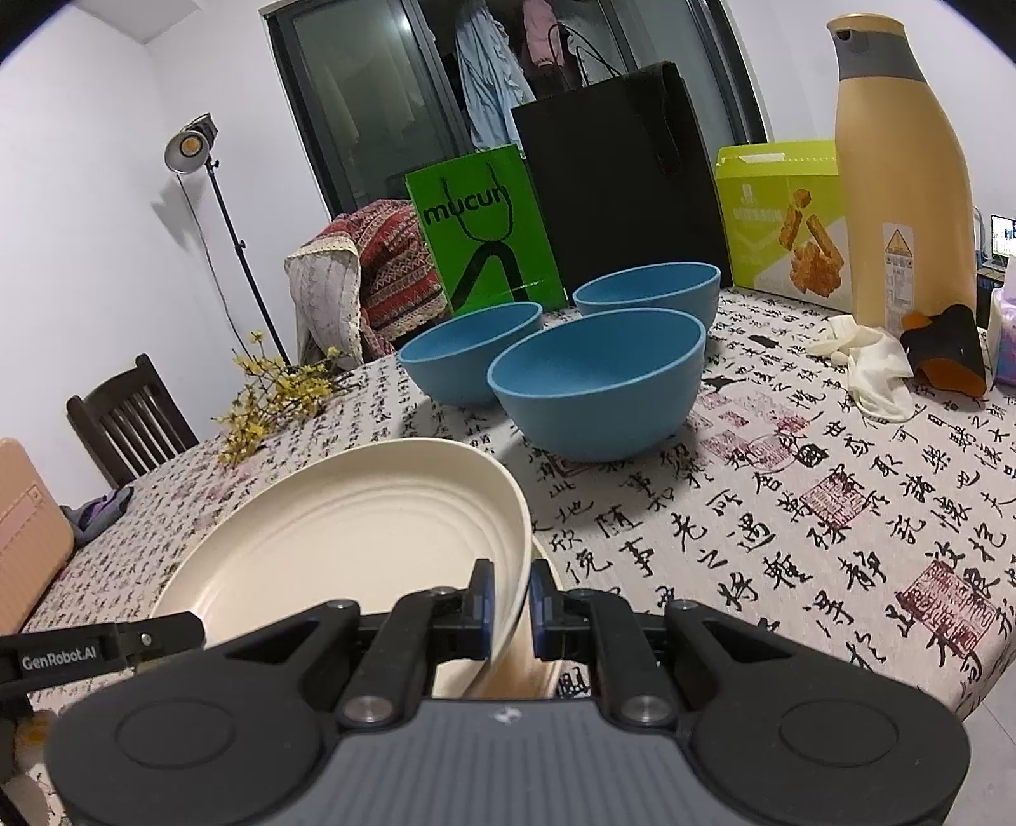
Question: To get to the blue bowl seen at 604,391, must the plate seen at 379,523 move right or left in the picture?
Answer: Right.

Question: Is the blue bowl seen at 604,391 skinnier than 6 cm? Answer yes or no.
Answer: No.

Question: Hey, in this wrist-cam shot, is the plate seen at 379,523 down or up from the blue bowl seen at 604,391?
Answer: Down.

